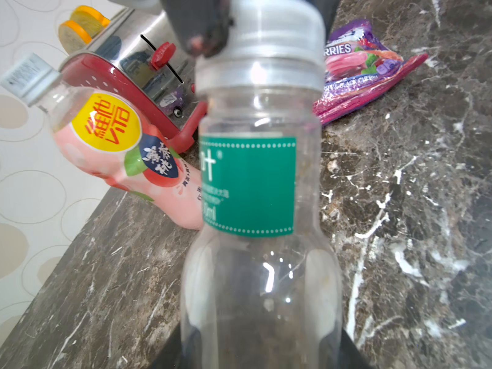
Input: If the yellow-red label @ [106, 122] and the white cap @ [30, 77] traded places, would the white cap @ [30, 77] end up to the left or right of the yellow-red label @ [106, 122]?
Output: right
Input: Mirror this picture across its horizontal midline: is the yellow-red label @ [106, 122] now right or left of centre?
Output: left
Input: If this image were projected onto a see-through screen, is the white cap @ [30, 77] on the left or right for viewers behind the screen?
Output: right
